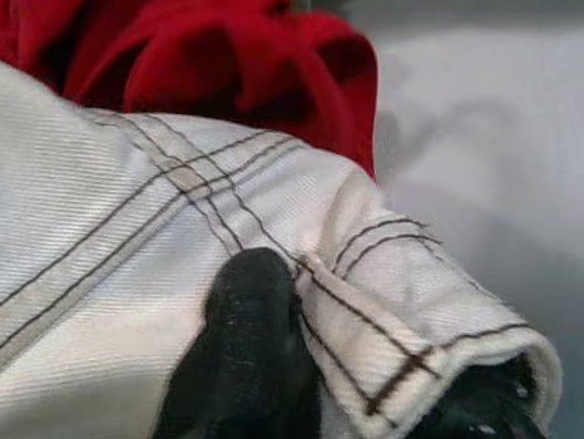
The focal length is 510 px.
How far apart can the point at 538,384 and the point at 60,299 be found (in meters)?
0.076

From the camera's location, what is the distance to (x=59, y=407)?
0.265 ft

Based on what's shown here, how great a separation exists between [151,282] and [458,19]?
0.183 m

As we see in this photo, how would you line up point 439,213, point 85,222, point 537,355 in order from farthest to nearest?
point 439,213
point 85,222
point 537,355

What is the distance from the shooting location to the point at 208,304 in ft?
0.280

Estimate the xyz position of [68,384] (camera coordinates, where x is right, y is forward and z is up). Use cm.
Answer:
(-3.7, 8.1, -2.7)

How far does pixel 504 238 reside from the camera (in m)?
0.169

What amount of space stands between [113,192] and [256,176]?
0.108 ft

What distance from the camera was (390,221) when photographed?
104mm

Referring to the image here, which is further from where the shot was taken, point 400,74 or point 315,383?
point 400,74

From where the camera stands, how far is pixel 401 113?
19.8 centimetres

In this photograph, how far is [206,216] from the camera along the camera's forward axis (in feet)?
0.353

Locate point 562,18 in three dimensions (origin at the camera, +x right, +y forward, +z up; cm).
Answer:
(11.0, 21.0, 8.2)

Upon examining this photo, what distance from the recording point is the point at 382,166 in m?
0.189

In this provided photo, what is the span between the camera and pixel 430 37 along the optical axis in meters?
0.216

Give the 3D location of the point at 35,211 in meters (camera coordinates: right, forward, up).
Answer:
(-0.047, 0.093, 0.001)

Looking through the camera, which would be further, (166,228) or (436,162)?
(436,162)

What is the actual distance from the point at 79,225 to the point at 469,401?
0.074 m

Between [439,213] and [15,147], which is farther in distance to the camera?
[439,213]

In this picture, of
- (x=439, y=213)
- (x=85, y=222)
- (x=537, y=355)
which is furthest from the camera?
(x=439, y=213)

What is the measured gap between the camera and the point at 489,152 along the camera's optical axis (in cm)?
18.5
